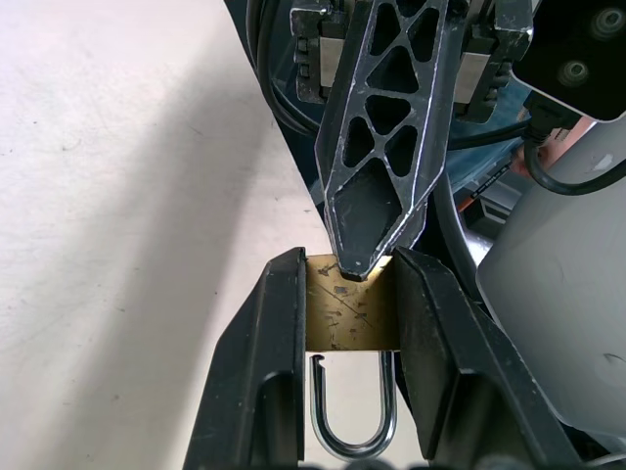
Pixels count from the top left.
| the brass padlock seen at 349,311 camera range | 9 centimetres |
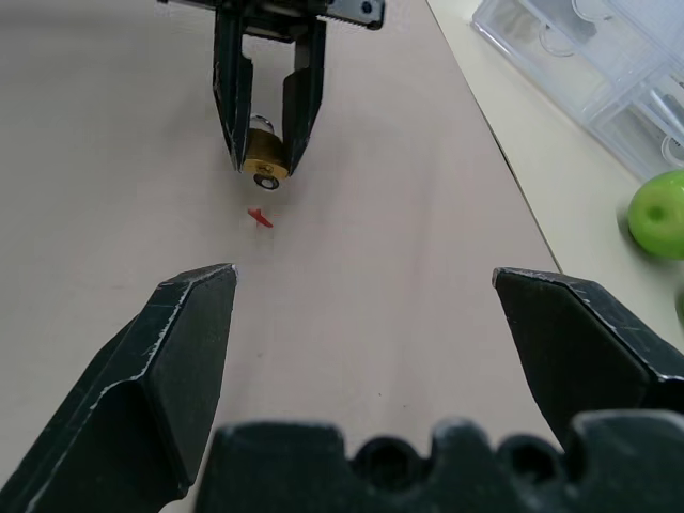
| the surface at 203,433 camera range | 8 centimetres |
